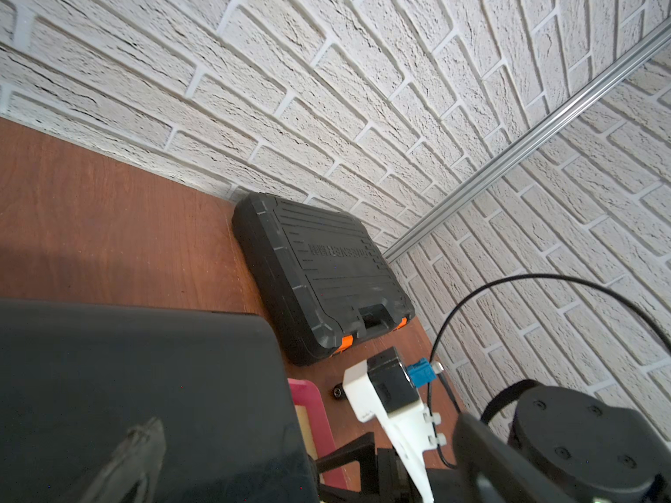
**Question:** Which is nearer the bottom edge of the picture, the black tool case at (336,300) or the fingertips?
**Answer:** the fingertips

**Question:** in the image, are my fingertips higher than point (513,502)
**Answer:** yes

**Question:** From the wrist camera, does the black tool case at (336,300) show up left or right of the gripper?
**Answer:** right

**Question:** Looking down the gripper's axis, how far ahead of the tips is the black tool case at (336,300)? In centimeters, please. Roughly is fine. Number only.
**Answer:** 32

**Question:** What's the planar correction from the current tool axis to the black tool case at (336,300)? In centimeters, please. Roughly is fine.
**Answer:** right 4 and down 17

